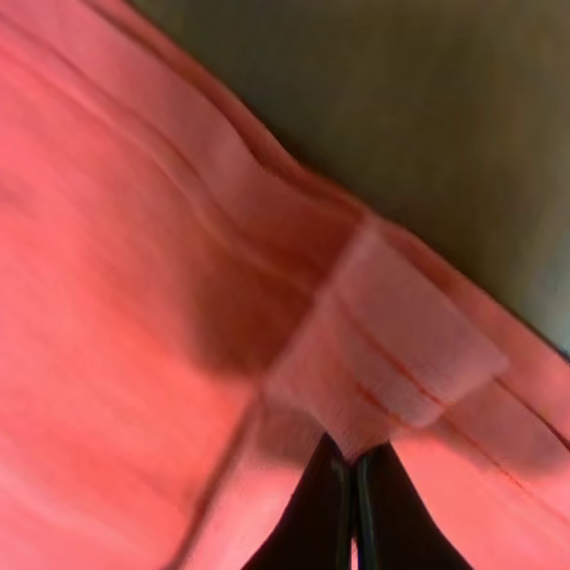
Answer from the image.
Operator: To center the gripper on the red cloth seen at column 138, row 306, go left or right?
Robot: left
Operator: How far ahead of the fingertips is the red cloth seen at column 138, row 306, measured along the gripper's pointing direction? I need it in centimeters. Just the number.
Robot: 3.0
